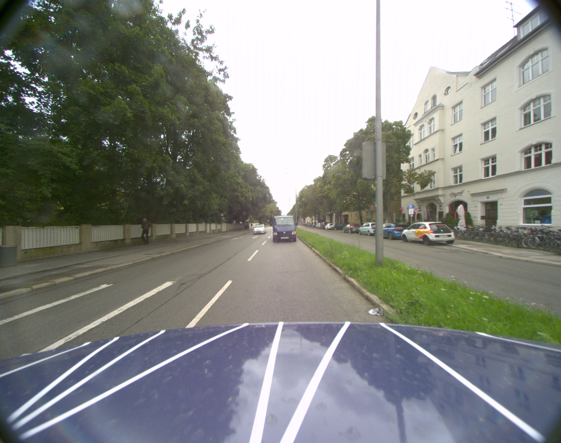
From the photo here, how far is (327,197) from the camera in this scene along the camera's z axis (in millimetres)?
42612

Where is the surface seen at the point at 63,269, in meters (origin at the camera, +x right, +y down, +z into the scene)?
(-8.18, 1.72, 7.40)

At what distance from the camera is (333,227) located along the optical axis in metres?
39.6

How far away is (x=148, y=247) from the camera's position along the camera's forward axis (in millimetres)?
13508

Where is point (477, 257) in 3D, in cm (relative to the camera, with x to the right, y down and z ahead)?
(949, 162, 955)

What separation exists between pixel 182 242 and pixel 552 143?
29158 millimetres

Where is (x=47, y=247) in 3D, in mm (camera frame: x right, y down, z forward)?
(-10508, 1068, 8860)

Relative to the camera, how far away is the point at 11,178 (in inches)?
281

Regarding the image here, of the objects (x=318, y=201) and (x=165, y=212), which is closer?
(x=165, y=212)

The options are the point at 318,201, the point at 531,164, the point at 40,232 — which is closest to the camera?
the point at 40,232

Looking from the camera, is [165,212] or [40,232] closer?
[40,232]

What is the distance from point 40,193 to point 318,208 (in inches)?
2225

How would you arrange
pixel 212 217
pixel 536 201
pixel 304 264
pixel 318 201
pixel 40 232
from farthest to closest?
pixel 318 201
pixel 212 217
pixel 536 201
pixel 40 232
pixel 304 264

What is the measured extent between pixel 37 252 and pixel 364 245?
1722 cm

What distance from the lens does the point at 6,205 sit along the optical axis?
24.1 ft

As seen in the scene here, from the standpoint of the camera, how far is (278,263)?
318 inches

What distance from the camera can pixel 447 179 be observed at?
23.4 metres

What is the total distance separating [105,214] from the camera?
11.6 m

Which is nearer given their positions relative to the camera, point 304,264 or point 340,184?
point 304,264

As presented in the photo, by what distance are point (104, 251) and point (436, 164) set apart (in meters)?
33.4

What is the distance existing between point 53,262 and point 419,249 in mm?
18899

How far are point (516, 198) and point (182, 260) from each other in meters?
25.7

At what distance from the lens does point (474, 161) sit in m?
20.1
